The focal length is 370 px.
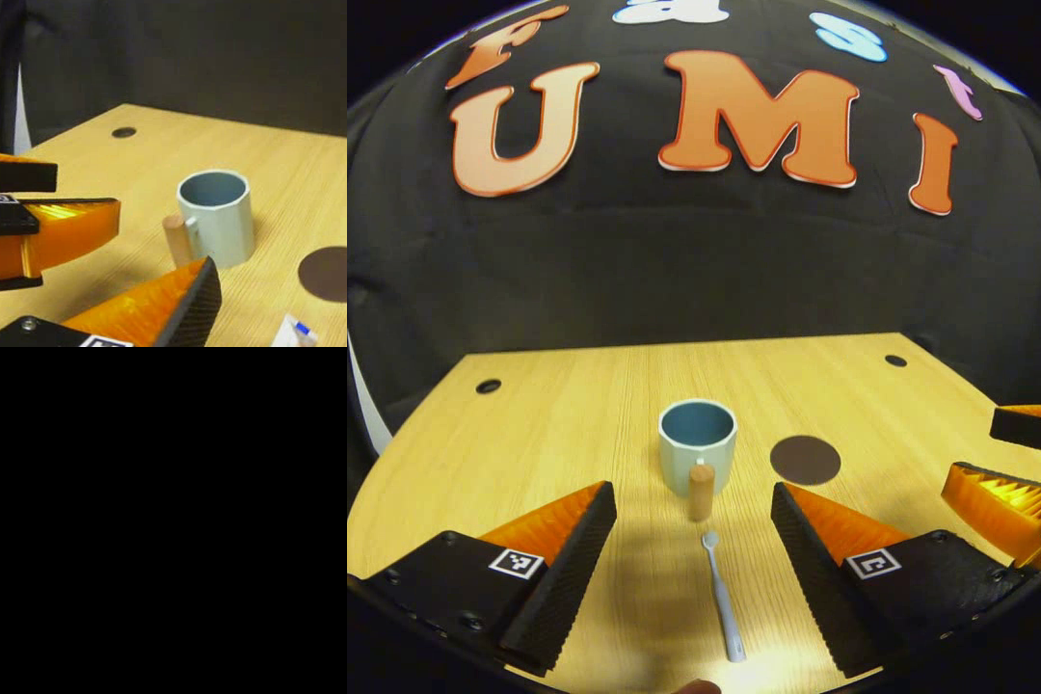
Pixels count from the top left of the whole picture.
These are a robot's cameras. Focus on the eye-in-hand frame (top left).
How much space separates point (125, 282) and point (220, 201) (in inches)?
6.19

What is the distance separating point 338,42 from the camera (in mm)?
487

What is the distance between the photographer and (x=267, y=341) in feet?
0.964

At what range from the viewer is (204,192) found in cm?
40.3

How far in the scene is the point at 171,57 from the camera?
29.05 inches

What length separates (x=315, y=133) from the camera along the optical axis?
636 mm

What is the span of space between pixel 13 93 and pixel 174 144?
55.4cm

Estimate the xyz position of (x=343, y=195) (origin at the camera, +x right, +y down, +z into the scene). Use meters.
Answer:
(0.232, 0.041, 0.460)

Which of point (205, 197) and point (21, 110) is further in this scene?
point (21, 110)

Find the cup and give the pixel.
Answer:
(215, 215)

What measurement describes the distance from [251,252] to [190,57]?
19.03 inches

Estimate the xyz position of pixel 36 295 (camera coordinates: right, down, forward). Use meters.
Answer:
(-0.180, 0.168, 0.391)

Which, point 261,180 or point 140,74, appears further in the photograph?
point 140,74

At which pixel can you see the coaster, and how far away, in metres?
(341, 273), 0.341 metres

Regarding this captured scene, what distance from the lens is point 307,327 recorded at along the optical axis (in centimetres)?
29.6

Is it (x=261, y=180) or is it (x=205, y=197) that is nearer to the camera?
(x=205, y=197)

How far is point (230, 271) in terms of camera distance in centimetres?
38.4

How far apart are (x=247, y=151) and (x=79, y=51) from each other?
1.721 feet

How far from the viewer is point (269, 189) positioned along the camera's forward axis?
50.8 centimetres
